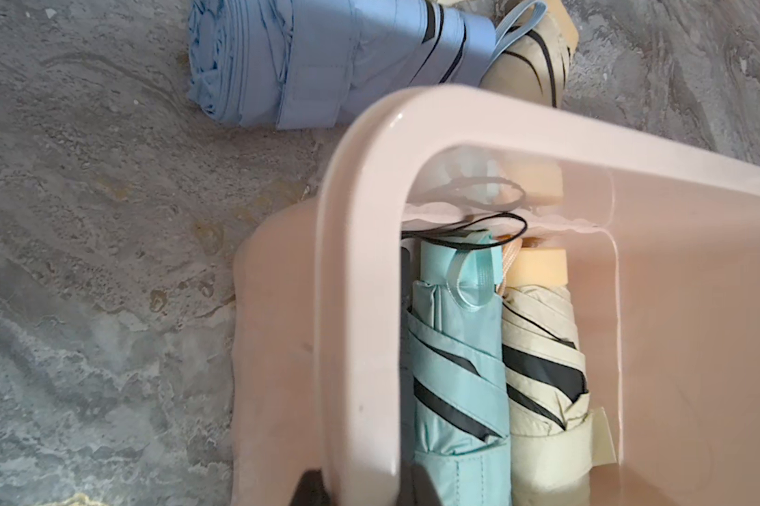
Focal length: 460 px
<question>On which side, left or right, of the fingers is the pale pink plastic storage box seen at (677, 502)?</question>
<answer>Right!</answer>
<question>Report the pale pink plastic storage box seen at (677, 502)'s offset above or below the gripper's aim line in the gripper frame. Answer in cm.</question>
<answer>Move 14.8 centimeters down.</answer>
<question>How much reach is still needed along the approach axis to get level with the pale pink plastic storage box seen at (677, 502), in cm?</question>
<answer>Something like 9.4 centimeters.</answer>
